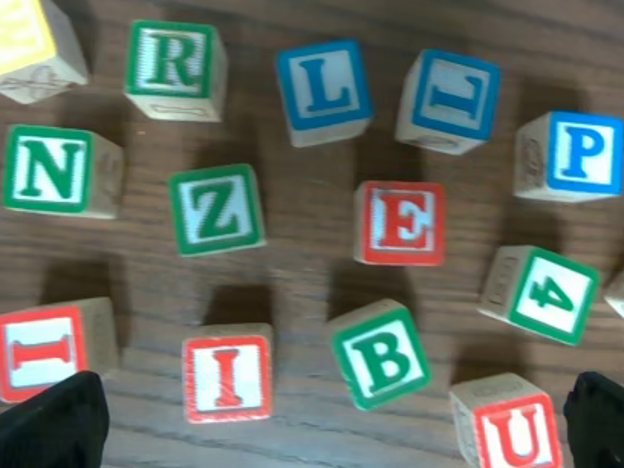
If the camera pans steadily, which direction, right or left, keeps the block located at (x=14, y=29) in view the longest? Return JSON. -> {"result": "left"}
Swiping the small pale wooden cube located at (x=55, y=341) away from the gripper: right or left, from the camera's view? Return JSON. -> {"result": "left"}
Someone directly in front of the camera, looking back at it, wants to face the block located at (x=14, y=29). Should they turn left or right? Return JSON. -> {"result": "right"}
